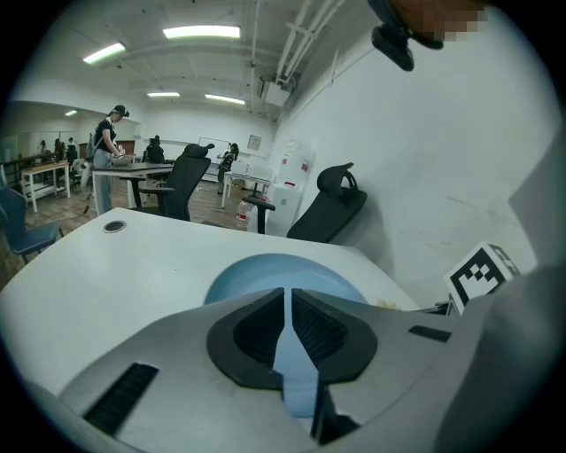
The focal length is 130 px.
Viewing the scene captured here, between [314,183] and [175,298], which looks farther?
[314,183]

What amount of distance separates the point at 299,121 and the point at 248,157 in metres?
2.989

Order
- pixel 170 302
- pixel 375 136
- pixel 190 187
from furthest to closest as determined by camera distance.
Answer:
pixel 190 187, pixel 375 136, pixel 170 302

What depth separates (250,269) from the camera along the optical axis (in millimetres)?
225

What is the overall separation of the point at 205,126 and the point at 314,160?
15.933 feet

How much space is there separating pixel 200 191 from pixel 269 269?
4.058m

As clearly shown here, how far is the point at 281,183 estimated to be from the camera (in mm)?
1318

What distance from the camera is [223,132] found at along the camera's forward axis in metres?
3.897

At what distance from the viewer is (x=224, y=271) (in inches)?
7.17

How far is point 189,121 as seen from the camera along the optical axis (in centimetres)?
345.5

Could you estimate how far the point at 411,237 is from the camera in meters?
0.352

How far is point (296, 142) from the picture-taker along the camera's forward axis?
1.137 m

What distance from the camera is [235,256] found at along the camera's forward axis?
27.1cm

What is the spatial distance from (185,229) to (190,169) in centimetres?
101.9

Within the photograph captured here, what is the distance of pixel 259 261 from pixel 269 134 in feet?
16.831

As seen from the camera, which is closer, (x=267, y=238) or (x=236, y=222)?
(x=267, y=238)

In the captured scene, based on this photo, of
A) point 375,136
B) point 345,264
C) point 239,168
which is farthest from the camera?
point 239,168

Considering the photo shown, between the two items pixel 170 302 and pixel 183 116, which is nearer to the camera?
pixel 170 302

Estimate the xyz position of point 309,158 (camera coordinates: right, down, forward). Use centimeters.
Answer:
(25.6, -66.4, 120.8)

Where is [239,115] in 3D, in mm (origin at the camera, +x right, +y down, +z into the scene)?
(-1493, -3764, 3697)

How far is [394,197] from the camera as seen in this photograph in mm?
432

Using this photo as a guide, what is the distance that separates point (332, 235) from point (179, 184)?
1.270 metres

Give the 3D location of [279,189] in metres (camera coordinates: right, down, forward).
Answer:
(-0.033, -0.347, 1.225)
